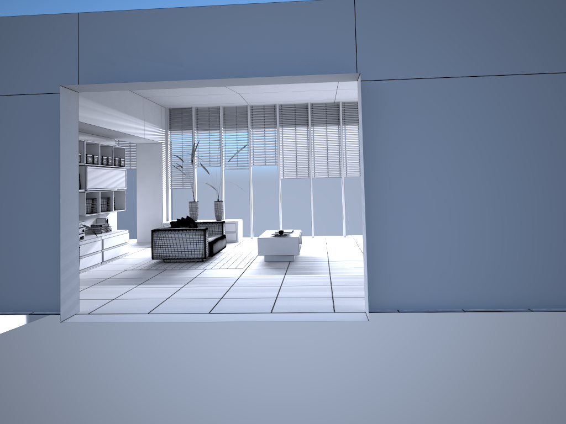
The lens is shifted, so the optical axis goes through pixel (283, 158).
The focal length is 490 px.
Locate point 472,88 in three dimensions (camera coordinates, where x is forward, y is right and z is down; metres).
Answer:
(4.71, 1.83, -0.68)

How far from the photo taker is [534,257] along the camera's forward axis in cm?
458

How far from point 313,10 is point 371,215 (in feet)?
6.91

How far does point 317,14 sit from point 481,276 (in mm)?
2997

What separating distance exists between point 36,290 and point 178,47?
2.84 metres

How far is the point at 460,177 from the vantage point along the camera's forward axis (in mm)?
4670

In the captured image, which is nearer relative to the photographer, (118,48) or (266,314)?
(266,314)

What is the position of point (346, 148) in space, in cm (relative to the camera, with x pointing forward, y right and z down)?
(1104, 143, -21)

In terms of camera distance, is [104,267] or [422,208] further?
[104,267]

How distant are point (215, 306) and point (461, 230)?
2544 mm

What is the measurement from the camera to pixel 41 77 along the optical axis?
5036 millimetres

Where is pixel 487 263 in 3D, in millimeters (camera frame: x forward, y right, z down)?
(4611, 1933, 997)

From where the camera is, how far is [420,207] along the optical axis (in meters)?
4.68

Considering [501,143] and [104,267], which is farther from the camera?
[104,267]

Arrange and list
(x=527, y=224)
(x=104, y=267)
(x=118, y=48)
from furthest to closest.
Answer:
(x=104, y=267)
(x=118, y=48)
(x=527, y=224)

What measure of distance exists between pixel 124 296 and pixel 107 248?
9.25 ft

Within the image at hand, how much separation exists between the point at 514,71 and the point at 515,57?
0.14 m

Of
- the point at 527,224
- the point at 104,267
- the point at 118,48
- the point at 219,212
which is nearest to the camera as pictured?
the point at 527,224

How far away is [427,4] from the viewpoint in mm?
4778

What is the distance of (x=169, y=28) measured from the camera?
4.96 meters

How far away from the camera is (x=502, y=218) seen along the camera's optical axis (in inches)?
182

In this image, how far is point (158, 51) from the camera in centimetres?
495

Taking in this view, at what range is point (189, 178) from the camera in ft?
35.7
